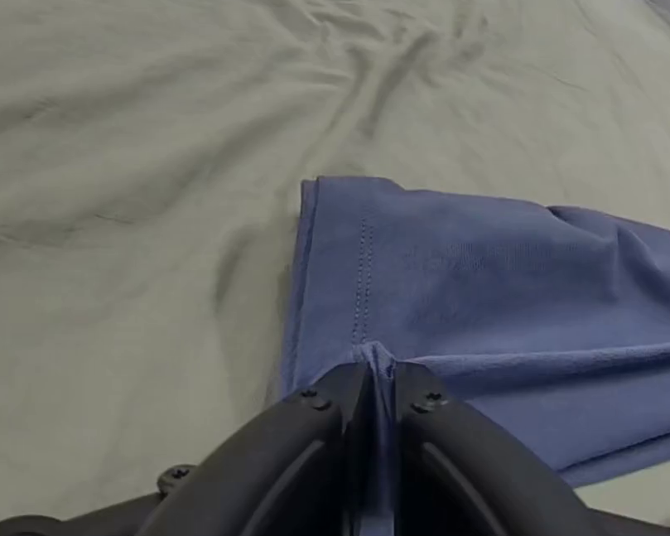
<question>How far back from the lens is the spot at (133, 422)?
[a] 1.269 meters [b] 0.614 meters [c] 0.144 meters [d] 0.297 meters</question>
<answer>c</answer>
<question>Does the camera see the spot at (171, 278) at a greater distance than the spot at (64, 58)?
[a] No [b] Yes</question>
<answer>a</answer>
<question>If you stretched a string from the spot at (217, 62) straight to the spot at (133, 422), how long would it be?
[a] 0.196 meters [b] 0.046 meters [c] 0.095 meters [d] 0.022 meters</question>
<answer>a</answer>
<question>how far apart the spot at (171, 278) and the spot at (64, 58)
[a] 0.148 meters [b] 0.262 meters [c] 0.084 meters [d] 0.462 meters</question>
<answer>a</answer>
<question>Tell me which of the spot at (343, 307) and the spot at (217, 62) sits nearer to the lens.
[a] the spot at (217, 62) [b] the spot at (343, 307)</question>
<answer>b</answer>
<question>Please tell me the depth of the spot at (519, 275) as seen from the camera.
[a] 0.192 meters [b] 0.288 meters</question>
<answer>a</answer>
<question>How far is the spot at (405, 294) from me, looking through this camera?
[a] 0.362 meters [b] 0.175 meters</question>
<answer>b</answer>
